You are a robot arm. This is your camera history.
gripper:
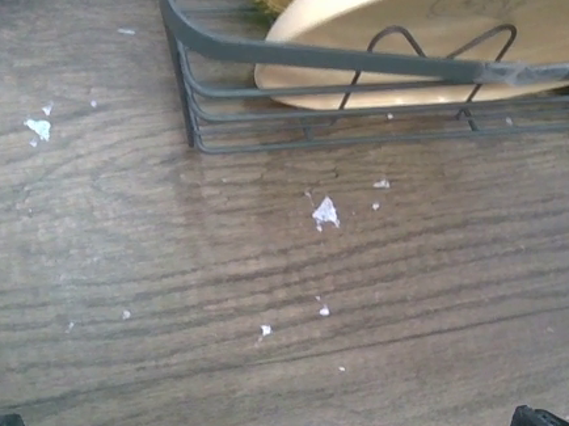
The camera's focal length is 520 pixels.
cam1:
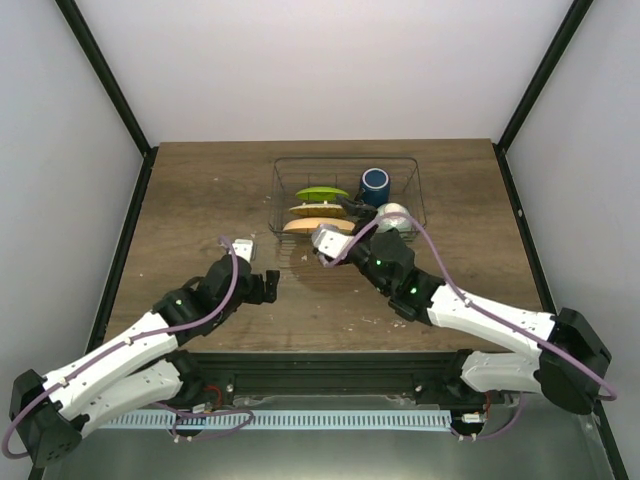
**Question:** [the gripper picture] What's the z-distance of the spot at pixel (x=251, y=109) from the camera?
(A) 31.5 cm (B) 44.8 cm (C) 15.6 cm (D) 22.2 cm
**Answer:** A

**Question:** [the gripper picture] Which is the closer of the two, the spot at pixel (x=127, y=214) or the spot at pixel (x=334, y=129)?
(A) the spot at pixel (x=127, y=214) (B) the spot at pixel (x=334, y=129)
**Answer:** A

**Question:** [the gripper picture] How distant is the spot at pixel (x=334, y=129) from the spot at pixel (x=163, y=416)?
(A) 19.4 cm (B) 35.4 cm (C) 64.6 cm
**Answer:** A

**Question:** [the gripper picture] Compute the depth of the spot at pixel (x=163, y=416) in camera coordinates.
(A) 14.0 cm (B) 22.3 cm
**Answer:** B

